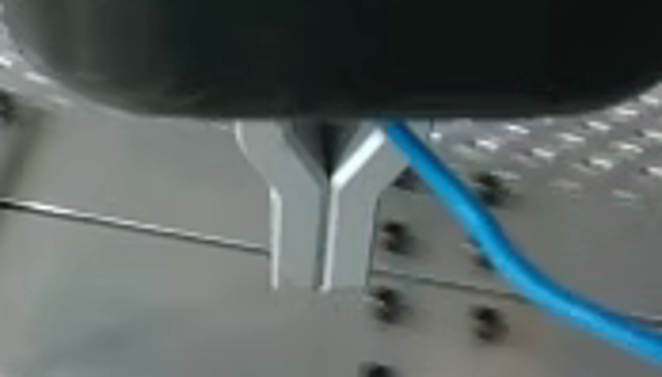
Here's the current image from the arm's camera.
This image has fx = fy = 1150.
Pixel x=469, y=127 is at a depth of 0.428 metres.
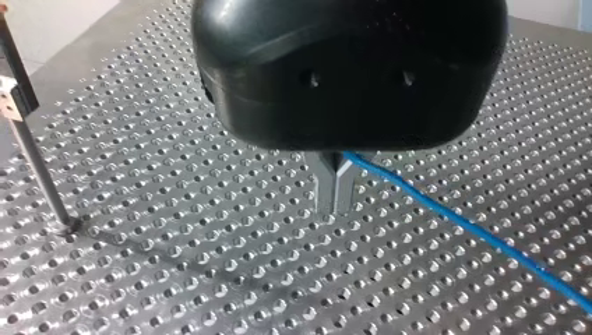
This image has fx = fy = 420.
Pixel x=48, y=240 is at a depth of 0.293 metres.
